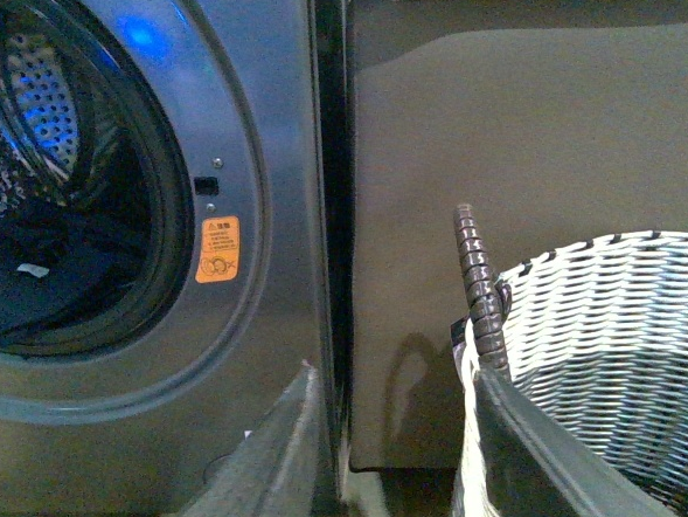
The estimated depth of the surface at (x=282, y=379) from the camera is 17.7in.
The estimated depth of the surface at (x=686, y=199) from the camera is 14.5in.
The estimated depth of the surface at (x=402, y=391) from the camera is 19.1in.
